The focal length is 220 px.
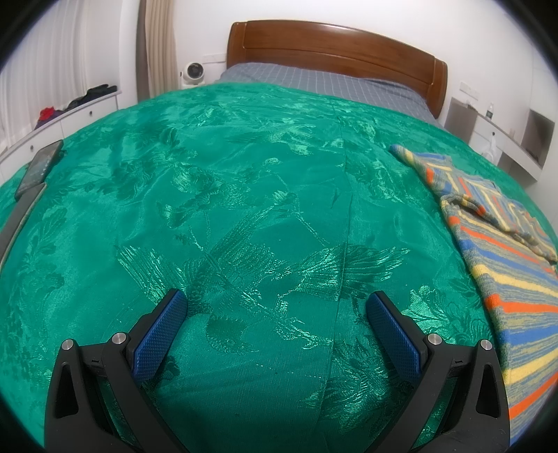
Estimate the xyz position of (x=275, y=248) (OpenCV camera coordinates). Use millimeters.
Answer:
(-1, 9, 113)

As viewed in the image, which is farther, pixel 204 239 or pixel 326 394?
pixel 204 239

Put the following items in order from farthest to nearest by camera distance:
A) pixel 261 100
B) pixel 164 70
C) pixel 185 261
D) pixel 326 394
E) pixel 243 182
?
1. pixel 164 70
2. pixel 261 100
3. pixel 243 182
4. pixel 185 261
5. pixel 326 394

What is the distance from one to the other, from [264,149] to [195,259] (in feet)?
0.479

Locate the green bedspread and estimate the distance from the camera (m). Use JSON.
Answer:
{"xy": [262, 195], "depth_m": 0.147}

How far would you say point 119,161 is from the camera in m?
0.188

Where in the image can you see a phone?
(38, 167)

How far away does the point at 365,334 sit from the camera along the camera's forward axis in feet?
0.290

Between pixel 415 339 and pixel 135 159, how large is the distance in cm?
27.2

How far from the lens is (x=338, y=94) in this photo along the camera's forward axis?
3.198ft

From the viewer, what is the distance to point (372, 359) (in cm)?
7.9

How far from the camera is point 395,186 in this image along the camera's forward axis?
0.179 meters

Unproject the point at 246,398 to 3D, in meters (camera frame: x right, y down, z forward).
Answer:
(-0.012, 0.065, 0.065)

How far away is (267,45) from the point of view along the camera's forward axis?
1.269m

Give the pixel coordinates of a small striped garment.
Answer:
(502,258)

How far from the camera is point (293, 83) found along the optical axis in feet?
3.403

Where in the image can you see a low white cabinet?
(66, 118)

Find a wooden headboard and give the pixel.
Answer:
(335, 45)

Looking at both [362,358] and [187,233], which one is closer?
[362,358]

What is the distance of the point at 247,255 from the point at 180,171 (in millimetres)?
111

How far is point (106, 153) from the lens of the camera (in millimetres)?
205

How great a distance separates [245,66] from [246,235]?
1680 mm
